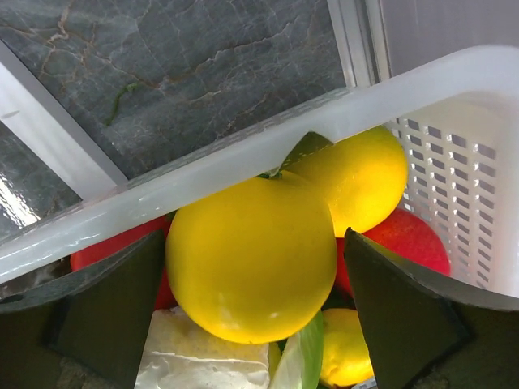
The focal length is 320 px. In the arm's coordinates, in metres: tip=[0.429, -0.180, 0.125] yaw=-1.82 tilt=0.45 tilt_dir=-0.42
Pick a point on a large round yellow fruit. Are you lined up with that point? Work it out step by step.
Large round yellow fruit: pixel (251, 250)
Spot straight below the gripper: (253, 239)
Gap right in the image ≈ -0.003 m
Gap up in the image ≈ 0.013 m, ignoring height (the point only appears below the landing spot because of the viewpoint)
Image right, in the arm's axes = (cos(yaw), sin(yaw)) = (cos(-1.82), sin(-1.82)) = (-0.247, -0.969)
Image up, in the arm's axes = (-sin(yaw), cos(yaw)) = (0.969, -0.247)
Move = gap right · image right + gap up · image up = -0.003 · (-0.247, -0.969) + 0.013 · (0.969, -0.247) = (0.013, 0.000) m
Goal = tip + move = (0.429, -0.180) + (0.013, 0.000) = (0.442, -0.180) m
Distance to move = √(0.013² + 0.000²) = 0.013 m
Lined up (within 0.02 m)? 0.013 < 0.02, so yes
